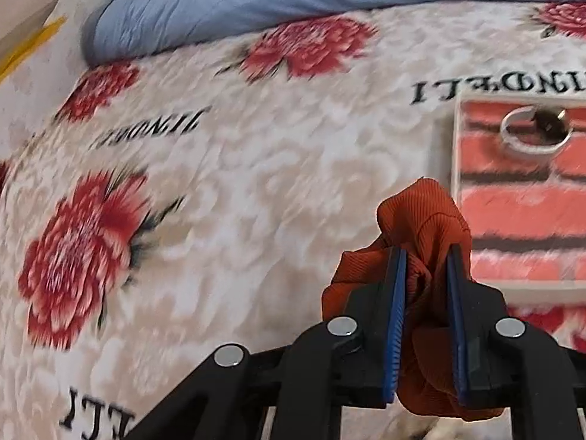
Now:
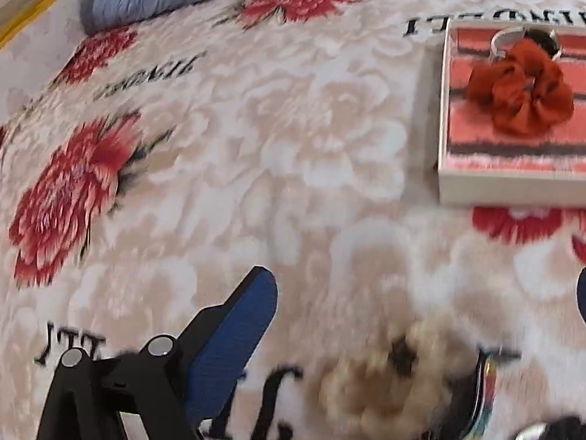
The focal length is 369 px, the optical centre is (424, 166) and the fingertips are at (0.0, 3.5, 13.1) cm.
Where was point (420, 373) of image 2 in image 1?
out of view
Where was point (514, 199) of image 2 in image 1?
[521, 300]
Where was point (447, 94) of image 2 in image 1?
[457, 180]
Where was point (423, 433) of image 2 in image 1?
out of view
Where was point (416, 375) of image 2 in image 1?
out of view
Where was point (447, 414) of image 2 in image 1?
out of view
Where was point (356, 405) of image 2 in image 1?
out of view
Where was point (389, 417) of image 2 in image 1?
out of view
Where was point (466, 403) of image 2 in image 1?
out of view
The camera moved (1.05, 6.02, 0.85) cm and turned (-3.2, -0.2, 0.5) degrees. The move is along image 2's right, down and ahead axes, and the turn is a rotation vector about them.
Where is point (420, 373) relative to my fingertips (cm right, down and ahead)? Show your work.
Match in image 1: out of view, so can't triangulate
Depth by eye ≈ 14.9 cm
Right of the camera ≈ -0.2 cm
Down from the camera ≈ 9.4 cm
From the fingertips = (right, down, depth) - fingertips = (-0.2, 9.4, 14.9) - (0.0, 3.5, 13.1) = (-0.2, 5.9, 1.8) cm
Between the fingers? no
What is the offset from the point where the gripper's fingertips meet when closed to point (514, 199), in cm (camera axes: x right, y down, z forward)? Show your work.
Match in image 1: (521, 300)
Lens distortion: too large to triangulate
Depth by eye ≈ 24.4 cm
Right of the camera = (x - centre x) · depth / focal length = (514 - 424) · 24.4 / 369 = 6.0 cm
Down from the camera = (y - centre y) · depth / focal length = (199 - 166) · 24.4 / 369 = 2.2 cm
From the fingertips = (right, down, depth) - fingertips = (6.0, 2.2, 24.4) - (0.0, 3.5, 13.1) = (6.0, -1.3, 11.3) cm
Between the fingers? no
